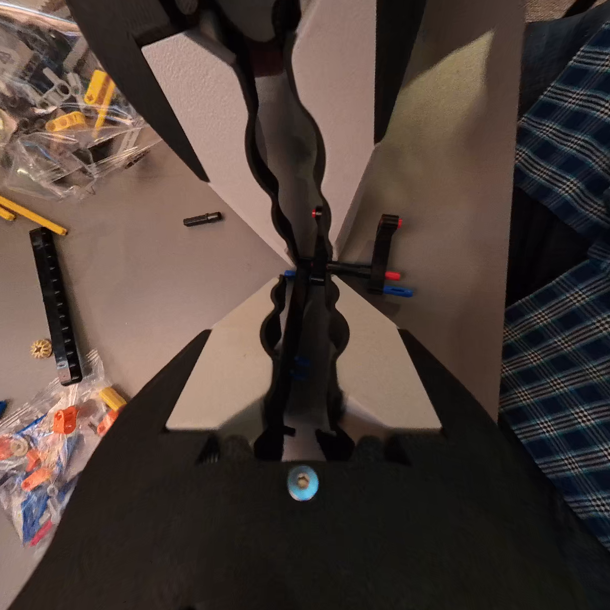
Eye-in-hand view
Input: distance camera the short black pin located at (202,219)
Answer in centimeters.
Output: 15.6 cm
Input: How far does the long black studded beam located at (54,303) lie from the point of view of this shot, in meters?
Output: 0.162 m
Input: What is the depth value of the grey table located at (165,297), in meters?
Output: 0.163 m
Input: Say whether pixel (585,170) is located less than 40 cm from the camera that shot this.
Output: yes
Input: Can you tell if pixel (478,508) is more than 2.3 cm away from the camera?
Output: yes
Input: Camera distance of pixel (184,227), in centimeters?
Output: 16.2 cm
